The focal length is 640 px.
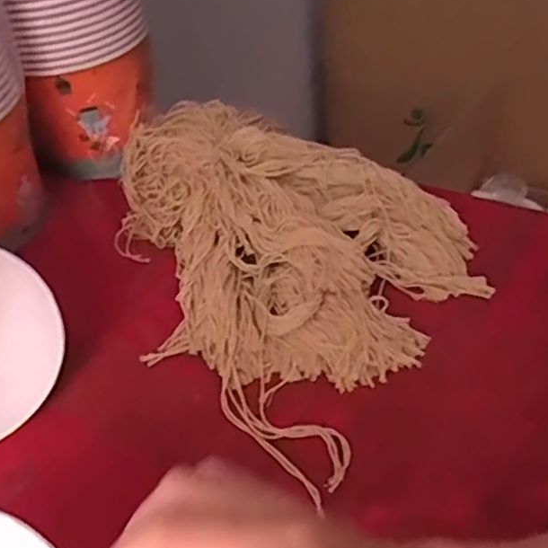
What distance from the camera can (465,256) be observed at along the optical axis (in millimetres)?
553

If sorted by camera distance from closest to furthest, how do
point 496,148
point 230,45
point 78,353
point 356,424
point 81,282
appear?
point 356,424, point 78,353, point 81,282, point 496,148, point 230,45

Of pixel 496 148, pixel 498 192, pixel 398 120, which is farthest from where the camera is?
pixel 398 120

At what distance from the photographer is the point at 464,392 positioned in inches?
17.76

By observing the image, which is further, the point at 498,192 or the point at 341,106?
the point at 341,106

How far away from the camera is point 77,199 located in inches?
27.25

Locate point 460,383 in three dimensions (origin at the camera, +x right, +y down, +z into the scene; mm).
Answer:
(133, 78, 456)

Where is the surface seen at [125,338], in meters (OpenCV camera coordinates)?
(-0.123, 0.053, 0.523)

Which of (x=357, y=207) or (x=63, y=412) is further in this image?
(x=357, y=207)

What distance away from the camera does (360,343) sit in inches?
18.46

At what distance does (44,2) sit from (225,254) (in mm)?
284

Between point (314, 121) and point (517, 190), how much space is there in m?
0.946

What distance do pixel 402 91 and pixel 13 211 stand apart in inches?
47.84

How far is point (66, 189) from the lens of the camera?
702mm

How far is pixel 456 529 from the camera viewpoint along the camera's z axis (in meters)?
0.395

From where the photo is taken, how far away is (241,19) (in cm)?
197.7

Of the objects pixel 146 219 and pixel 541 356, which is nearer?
pixel 541 356

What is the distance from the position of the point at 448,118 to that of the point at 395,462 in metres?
1.291

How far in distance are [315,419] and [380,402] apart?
0.048 metres

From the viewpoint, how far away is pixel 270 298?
51.6 centimetres

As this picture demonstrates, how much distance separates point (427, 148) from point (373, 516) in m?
1.416

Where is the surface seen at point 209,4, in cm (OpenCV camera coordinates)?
(-19.6, -82.4, 195.9)

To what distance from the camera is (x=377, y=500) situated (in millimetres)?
408
